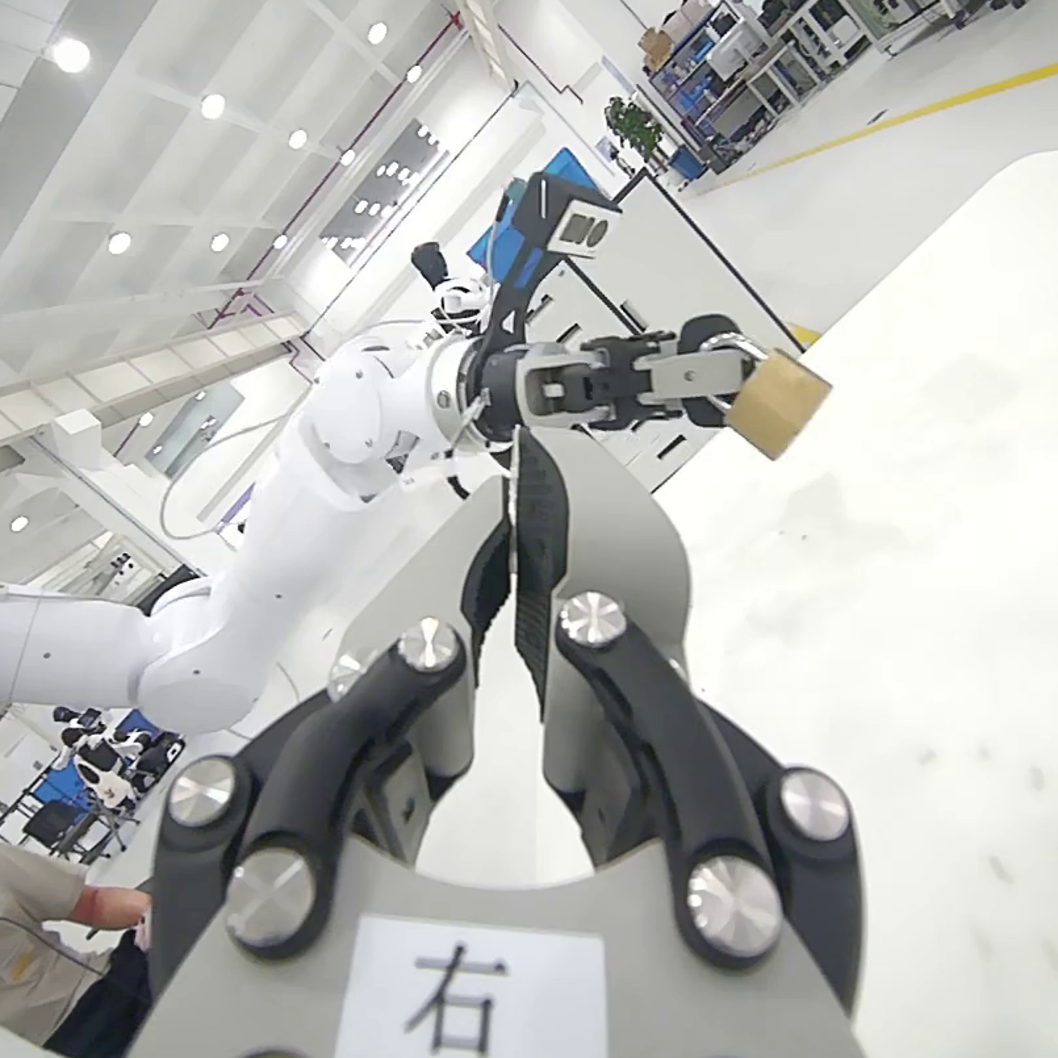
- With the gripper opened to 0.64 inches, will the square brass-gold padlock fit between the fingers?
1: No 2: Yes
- 1
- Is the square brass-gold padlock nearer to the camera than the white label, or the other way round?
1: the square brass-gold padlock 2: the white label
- 2
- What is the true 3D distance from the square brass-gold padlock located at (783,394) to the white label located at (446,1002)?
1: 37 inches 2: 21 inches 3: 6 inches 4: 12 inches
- 4
